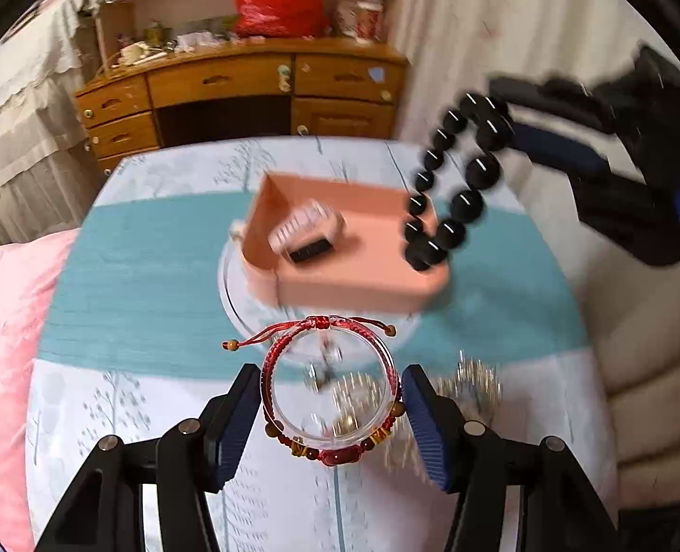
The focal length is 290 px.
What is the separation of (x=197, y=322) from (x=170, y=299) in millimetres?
42

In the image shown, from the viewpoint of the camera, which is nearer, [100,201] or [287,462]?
[287,462]

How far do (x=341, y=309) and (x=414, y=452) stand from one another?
0.136 meters

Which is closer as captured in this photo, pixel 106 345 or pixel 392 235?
pixel 106 345

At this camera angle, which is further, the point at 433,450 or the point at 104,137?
the point at 104,137

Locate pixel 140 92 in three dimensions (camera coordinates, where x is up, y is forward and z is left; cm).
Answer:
(63.6, 66.2, 65.4)

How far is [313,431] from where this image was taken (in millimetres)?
193

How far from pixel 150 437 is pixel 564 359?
1.364ft

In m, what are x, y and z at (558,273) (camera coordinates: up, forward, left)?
(0.010, 0.328, -0.309)

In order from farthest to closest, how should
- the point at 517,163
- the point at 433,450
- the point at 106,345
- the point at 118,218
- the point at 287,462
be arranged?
1. the point at 517,163
2. the point at 118,218
3. the point at 106,345
4. the point at 287,462
5. the point at 433,450

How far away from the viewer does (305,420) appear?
0.645 feet

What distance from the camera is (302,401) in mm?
206

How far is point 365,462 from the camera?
0.183 meters

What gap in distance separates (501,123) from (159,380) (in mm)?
274

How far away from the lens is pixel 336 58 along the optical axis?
2.317 feet

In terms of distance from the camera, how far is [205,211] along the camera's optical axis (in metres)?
0.310

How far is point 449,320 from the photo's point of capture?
0.863ft

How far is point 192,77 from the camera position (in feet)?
2.231

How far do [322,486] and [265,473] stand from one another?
0.140ft

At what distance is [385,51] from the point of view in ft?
2.410

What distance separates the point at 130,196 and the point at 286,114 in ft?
2.290

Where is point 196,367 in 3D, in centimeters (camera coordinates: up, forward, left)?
(-7.3, 20.8, 11.6)

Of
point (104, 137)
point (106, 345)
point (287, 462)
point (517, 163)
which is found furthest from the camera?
point (104, 137)
